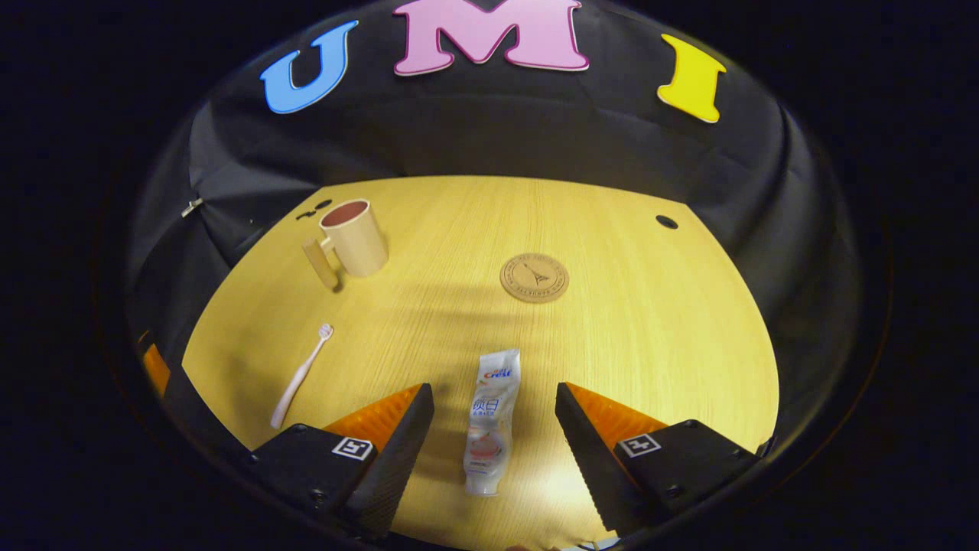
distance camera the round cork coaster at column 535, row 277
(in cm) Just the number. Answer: 34.0
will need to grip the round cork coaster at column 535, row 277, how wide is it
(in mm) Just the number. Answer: 97
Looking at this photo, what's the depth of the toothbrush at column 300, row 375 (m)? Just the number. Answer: 0.219
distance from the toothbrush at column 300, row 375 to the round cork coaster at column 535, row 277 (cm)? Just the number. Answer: 35.5
